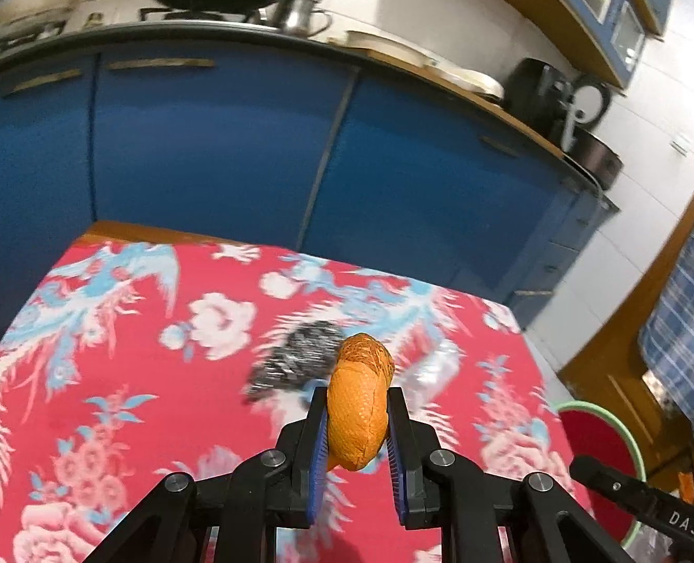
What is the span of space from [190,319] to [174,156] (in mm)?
293

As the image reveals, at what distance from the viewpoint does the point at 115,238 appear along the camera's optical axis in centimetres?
29.5

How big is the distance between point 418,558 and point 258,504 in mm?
171

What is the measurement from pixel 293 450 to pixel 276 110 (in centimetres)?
46.5

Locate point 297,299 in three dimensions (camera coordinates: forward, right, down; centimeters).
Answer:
(30.6, -4.8, 1.7)

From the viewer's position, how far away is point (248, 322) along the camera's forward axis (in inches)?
10.49

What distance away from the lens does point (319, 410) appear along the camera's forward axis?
9.2cm

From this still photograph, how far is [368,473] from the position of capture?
18.9cm

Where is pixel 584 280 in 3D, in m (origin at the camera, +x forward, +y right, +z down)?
(1.141, 1.047, -0.032)

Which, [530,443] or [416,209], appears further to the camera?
[416,209]

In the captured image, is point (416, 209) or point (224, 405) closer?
point (224, 405)

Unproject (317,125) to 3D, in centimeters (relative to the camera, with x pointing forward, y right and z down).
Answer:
(45.9, -4.7, -24.6)

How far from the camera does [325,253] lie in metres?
0.646

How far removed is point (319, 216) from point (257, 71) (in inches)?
11.28

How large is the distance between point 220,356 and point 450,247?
2.202 feet

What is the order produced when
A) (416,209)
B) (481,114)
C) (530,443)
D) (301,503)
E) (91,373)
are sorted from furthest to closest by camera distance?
(416,209), (481,114), (530,443), (91,373), (301,503)

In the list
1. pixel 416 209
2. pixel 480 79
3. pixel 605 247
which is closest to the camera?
pixel 416 209

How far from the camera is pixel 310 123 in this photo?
45.4 centimetres

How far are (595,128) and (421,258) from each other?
113.1cm

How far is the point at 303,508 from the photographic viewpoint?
5.7 cm

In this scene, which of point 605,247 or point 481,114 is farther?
point 605,247

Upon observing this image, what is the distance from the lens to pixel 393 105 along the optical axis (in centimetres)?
47.5

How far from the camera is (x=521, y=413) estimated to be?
0.882ft
